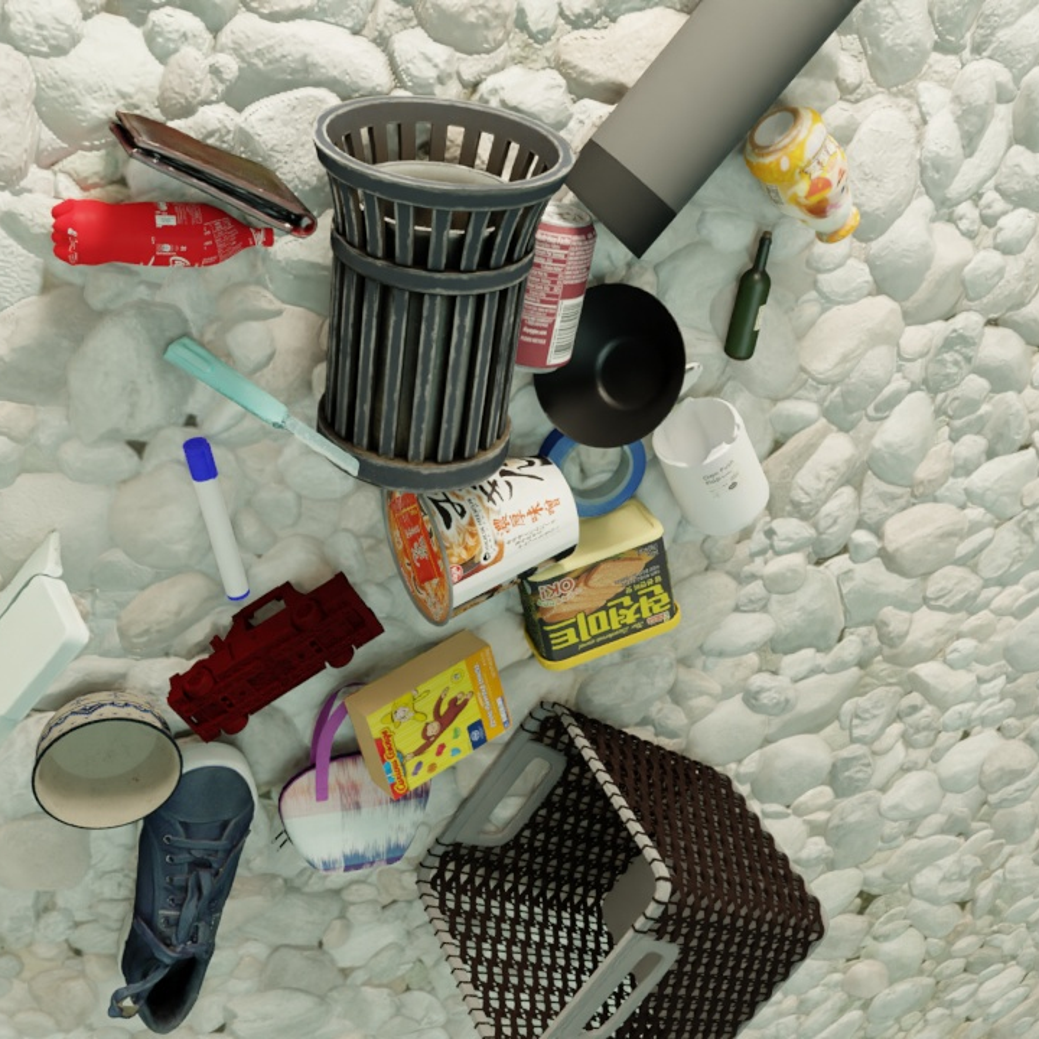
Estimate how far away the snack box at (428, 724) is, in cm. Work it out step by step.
Edge pixels: (362, 753), (499, 675)
True size ≈ 13.5 cm
Size in pixels = √((499 − 362)² + (753 − 675)²) = 158 px
Focal length ≈ 1320 px
Depth = focal length × true size / size in pixels = 1320 × 13.5 / 158 = 112.8 cm
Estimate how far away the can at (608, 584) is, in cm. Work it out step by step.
Edge pixels: (522, 613), (667, 558)
True size ≈ 13.2 cm
Size in pixels = √((667 − 522)² + (613 − 558)²) = 155 px
Depth = focal length × true size / size in pixels = 1320 × 13.2 / 155 = 112.4 cm
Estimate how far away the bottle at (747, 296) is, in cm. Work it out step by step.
Edge pixels: (768, 230), (735, 360)
True size ≈ 10.6 cm
Size in pixels = √((768 − 735)² + (360 − 230)²) = 134 px
Depth = focal length × true size / size in pixels = 1320 × 10.6 / 134 = 104.4 cm
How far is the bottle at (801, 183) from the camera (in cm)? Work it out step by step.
Edge pixels: (763, 116), (856, 228)
True size ≈ 10.8 cm
Size in pixels = √((856 − 763)² + (228 − 116)²) = 146 px
Depth = focal length × true size / size in pixels = 1320 × 10.8 / 146 = 97.6 cm
